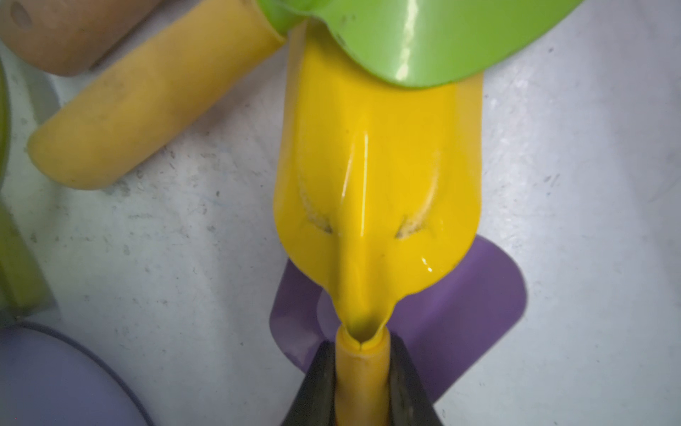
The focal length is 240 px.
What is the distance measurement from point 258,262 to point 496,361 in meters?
0.103

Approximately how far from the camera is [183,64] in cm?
6.6

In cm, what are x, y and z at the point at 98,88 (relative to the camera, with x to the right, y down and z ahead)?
(-7.5, -3.5, 7.1)

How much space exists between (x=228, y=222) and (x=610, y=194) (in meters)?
0.137

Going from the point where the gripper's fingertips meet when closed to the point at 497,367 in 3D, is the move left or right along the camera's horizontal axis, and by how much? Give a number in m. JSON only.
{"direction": "right", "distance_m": 0.058}

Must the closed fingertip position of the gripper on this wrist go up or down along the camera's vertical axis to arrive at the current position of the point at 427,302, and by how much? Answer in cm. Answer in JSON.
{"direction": "up", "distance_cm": 1.8}

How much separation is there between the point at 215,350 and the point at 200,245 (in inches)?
1.93

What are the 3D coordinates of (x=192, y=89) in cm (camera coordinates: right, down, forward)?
(-4.7, -3.4, 7.0)

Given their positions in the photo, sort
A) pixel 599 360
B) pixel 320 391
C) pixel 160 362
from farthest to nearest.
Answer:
pixel 160 362 > pixel 599 360 > pixel 320 391

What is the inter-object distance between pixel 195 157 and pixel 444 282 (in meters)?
0.107

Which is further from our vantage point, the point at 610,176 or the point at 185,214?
the point at 185,214

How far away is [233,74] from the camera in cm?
7.0

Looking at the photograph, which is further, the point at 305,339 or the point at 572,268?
the point at 305,339

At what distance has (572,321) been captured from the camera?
0.287ft

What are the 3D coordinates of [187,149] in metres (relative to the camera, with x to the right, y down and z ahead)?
(-0.065, -0.024, 0.094)

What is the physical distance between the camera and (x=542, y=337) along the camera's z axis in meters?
0.090

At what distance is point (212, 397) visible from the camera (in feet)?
0.393

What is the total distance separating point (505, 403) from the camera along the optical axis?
0.098 meters

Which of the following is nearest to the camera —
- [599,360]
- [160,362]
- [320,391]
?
[320,391]

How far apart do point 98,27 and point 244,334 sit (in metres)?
0.117

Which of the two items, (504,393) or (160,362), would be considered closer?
(504,393)

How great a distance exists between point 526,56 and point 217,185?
0.114 m

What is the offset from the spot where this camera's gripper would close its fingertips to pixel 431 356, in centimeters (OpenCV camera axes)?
(3.3, 0.3, 0.2)

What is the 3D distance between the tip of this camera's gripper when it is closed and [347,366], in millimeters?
30

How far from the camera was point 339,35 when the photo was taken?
2.07 inches

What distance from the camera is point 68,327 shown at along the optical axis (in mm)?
124

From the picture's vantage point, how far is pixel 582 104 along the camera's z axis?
0.241ft
